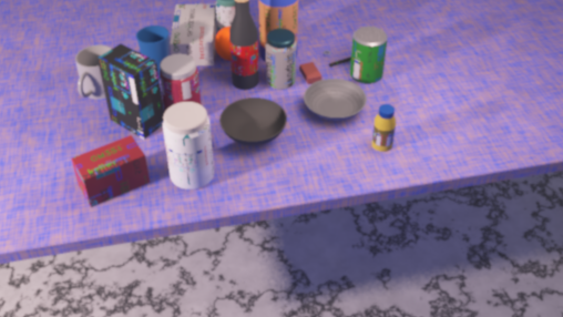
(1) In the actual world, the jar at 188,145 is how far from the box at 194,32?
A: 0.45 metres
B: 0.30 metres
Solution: A
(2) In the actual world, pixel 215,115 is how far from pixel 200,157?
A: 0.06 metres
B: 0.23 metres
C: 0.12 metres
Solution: B
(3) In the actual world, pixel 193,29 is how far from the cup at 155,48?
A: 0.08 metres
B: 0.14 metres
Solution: B
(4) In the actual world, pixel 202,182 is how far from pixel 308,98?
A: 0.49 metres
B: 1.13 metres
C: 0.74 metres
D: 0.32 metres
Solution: D
